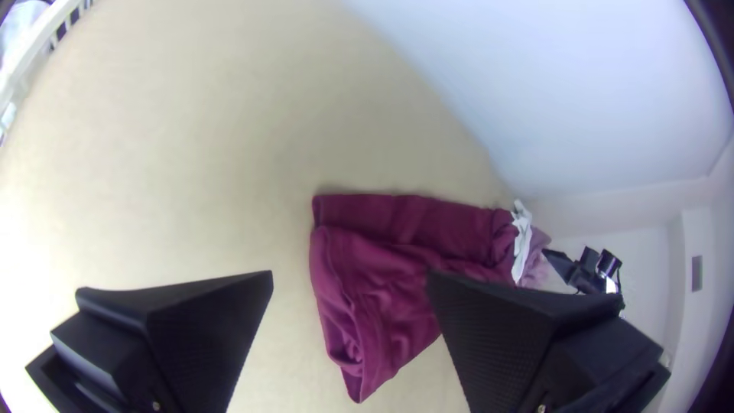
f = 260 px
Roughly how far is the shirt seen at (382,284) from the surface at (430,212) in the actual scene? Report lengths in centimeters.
14.4 centimeters
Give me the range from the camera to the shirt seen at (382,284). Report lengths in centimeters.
23.6 centimeters
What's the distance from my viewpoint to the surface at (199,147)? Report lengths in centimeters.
16.1 centimeters
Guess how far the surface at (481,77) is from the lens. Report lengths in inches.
19.2 inches
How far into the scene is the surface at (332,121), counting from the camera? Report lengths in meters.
0.250 meters
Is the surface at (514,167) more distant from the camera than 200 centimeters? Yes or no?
no
